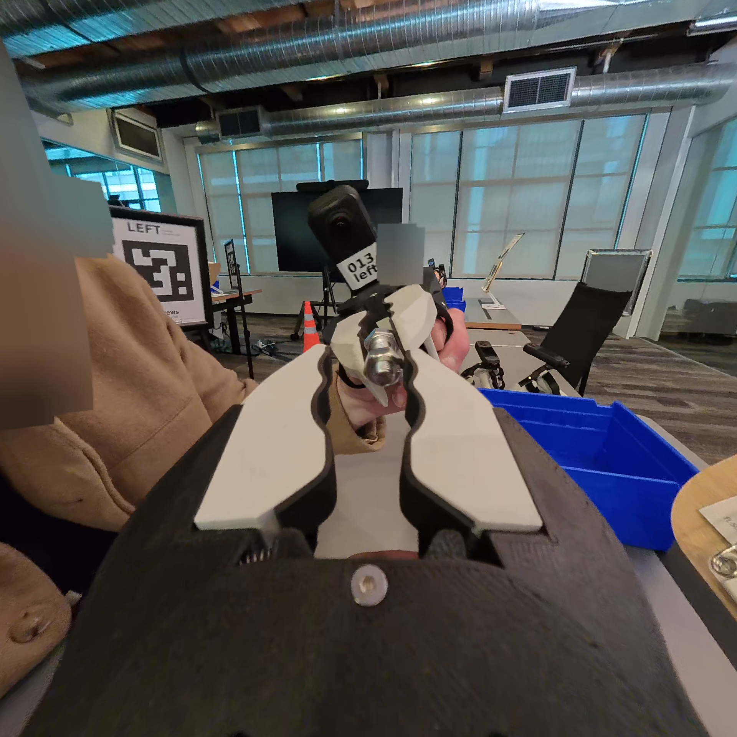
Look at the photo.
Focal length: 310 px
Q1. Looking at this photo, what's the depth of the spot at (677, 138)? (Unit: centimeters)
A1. The camera is 368 centimeters from the spot at (677, 138).

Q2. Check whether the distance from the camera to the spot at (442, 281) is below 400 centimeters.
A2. yep

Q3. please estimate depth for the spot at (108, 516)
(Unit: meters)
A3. 0.27 meters, roughly.

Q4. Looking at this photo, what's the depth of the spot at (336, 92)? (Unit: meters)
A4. The camera is 4.01 meters from the spot at (336, 92).

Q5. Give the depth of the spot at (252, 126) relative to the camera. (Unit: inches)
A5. Looks like 163 inches.

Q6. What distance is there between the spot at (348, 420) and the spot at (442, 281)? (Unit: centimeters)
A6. roughly 244 centimeters

